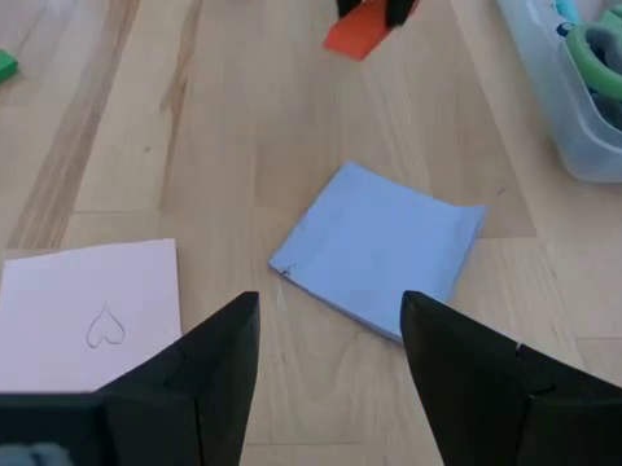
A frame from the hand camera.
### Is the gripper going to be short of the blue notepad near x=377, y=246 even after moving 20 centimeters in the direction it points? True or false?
false

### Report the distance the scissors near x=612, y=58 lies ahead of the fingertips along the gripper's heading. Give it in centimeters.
14.4 centimeters along the approach axis.

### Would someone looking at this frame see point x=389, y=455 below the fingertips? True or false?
True.

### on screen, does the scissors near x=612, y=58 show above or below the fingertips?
In the picture, the scissors near x=612, y=58 is above the fingertips.

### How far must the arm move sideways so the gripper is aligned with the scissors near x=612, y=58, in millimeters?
Close to 161 millimeters right.

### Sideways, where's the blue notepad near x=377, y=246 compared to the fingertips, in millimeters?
My estimate is 31 millimeters right.

